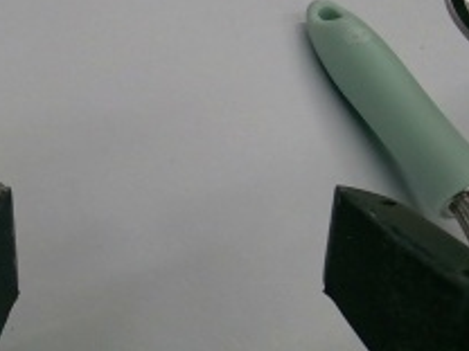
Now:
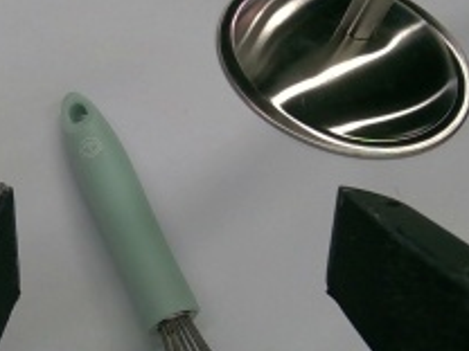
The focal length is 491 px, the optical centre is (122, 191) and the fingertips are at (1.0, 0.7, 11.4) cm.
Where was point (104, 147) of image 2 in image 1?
[370, 38]
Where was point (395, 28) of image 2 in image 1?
out of view
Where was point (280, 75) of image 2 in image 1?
out of view
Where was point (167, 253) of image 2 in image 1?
[452, 135]
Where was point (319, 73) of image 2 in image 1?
out of view
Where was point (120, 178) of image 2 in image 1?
[391, 65]
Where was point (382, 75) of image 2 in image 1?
out of view
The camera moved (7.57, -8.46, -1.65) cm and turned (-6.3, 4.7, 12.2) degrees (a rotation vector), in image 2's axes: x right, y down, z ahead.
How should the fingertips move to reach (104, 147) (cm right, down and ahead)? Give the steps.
Same point in image 1: (370, 38)
Lens distortion: small
Without the rotation = (370, 38) rotated by (6.3, -4.7, -12.2) degrees = (288, -63)
Disparity in y = -63 - 147 = -210 px
Pixels from centre = -63 - 191 = -254 px
Depth = (focal length * move down - pixels from centre * move ahead) / disparity = (491 * (-8.46) - (-254) * (-1.65)) / (-210) = (-4153.86 - 419.1) / (-210) = -4572.96 / (-210) = 21.8 cm
Right of the camera = (x - centre x) * depth / focal length = (104 - 122) * 21.8 / 491 = -0.8 cm
Down from the camera = (y - centre y) * depth / focal length = (147 - 191) * 21.8 / 491 = -2.0 cm
From the fingertips = (right, down, depth) - fingertips = (-0.8, -2.0, 21.8) - (1.0, 0.7, 11.4) = (-1.8, -2.7, 10.4) cm
Would closing now pinch that exact spot? no
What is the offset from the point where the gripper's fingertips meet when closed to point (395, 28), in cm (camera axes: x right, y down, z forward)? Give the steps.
Same point in image 1: out of view, so can't triangulate
Depth ~ 29.1 cm
Right of the camera ~ 16.4 cm
Down from the camera ~ -9.8 cm
From the fingertips = (right, down, depth) - fingertips = (16.4, -9.8, 29.1) - (1.0, 0.7, 11.4) = (15.4, -10.5, 17.7) cm
Would closing now pinch that exact spot? no
